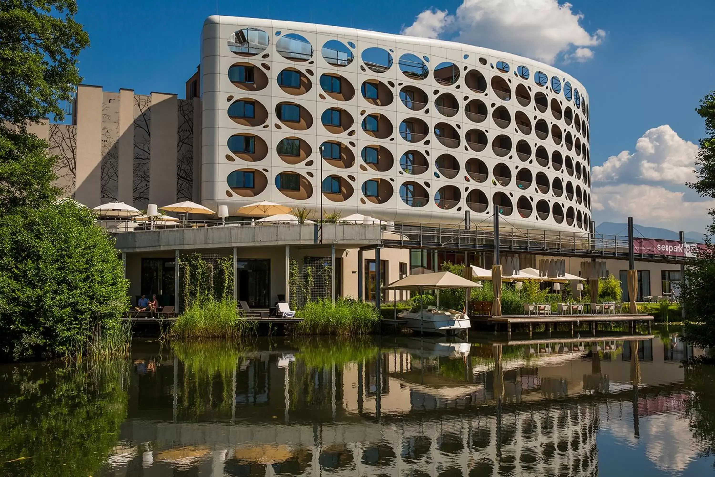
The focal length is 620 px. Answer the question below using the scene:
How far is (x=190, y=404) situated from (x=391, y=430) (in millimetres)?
4110

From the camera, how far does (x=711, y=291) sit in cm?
1814

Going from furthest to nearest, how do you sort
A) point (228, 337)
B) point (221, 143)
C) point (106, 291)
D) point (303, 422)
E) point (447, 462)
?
point (221, 143) → point (228, 337) → point (106, 291) → point (303, 422) → point (447, 462)

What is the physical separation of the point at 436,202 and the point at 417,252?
196 inches

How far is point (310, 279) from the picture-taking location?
1091 inches

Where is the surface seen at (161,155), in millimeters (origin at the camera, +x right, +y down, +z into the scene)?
(-12914, -5469, 41094)

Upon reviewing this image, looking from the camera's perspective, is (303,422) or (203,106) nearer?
(303,422)

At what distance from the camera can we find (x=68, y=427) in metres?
9.70

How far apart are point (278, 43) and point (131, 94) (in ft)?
33.2

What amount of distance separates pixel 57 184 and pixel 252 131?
492 inches

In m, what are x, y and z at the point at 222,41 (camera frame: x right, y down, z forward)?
(-8.71, -12.77, 40.28)

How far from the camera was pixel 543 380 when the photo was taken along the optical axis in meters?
14.3

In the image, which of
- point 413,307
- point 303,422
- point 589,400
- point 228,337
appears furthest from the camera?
point 413,307

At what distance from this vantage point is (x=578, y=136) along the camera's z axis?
57500mm

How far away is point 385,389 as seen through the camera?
13.2 meters

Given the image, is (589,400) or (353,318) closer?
(589,400)

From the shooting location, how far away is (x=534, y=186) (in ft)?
167

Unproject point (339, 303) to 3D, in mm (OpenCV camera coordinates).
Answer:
(-747, 2750, 26547)

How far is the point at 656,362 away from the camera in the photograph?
1831cm

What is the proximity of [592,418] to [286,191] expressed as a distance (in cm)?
3218

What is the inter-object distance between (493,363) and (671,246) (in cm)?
2785

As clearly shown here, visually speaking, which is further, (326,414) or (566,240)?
(566,240)

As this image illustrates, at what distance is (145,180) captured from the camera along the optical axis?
40594mm
